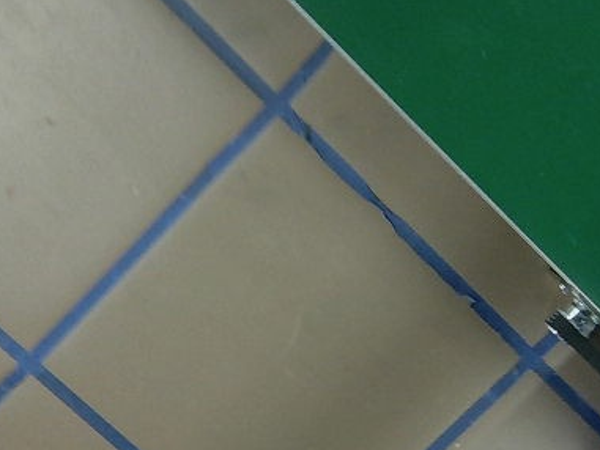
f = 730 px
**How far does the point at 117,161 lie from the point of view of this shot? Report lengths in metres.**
Roughly 0.487 metres from the viewpoint.

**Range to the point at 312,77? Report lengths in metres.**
About 0.471 metres from the camera.

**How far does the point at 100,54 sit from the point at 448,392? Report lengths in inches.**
~12.4 inches

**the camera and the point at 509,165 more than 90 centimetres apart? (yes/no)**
no

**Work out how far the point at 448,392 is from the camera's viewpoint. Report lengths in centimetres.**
49.0 centimetres, roughly.

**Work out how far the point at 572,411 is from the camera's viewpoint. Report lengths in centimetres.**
The point at 572,411 sits about 48.5 centimetres away.

